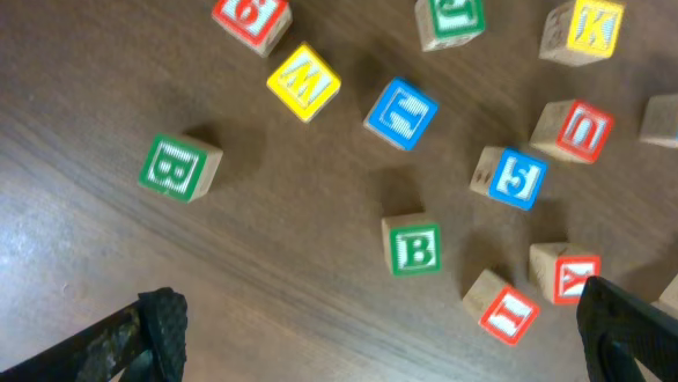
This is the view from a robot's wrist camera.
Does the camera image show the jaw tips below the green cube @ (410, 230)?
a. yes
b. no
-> a
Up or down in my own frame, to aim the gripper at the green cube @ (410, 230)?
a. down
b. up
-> a
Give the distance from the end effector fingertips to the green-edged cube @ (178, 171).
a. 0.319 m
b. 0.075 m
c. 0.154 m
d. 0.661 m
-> c
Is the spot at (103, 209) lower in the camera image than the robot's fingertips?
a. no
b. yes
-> a
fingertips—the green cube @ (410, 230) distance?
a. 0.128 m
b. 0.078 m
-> a
